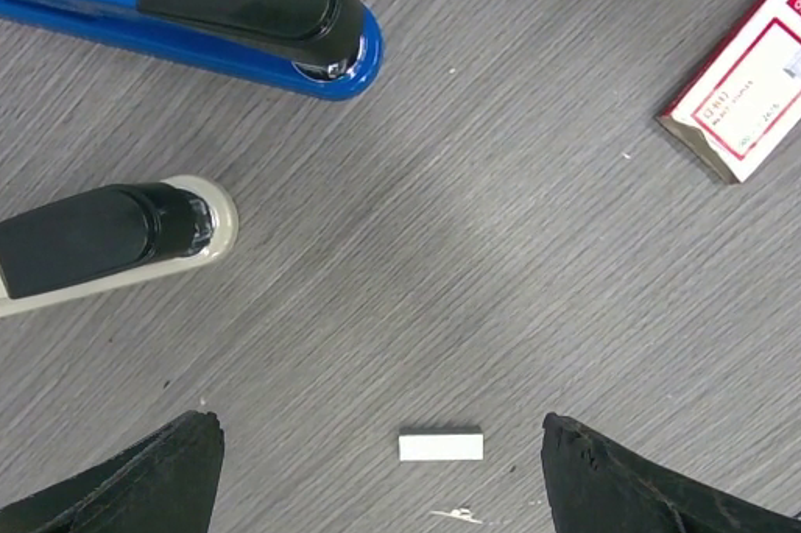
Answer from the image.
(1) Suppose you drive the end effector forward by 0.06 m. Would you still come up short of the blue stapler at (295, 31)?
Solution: Yep.
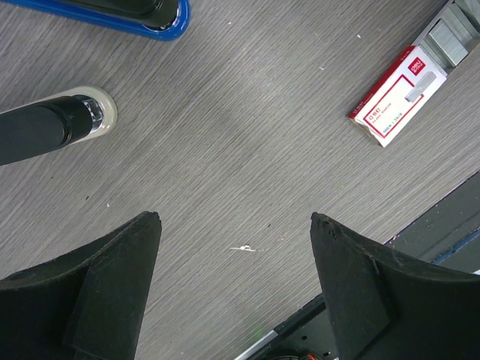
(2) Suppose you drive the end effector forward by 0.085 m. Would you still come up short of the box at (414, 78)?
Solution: Yep.
